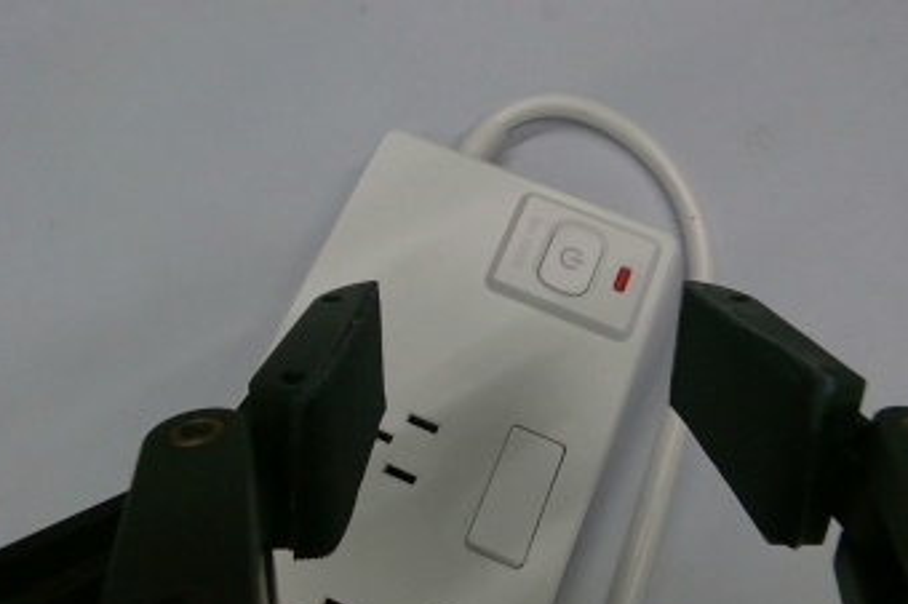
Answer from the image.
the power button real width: 1.2 cm
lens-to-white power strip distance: 14.5 cm
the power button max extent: 1.8 cm
